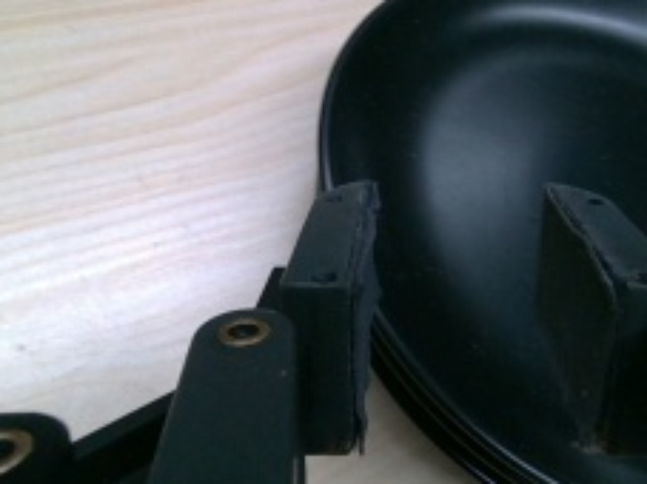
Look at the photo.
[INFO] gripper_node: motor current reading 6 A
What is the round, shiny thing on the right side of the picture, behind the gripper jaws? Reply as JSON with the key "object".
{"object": "stack of black plates"}
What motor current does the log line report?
6 A
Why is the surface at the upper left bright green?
It isn't green; it's pale wood-grain.
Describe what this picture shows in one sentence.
A black gripper with two padded jaws is held over a stack of glossy black plates on a pale wood-grain surface.
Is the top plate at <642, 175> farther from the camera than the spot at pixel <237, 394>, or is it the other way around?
the top plate at <642, 175>
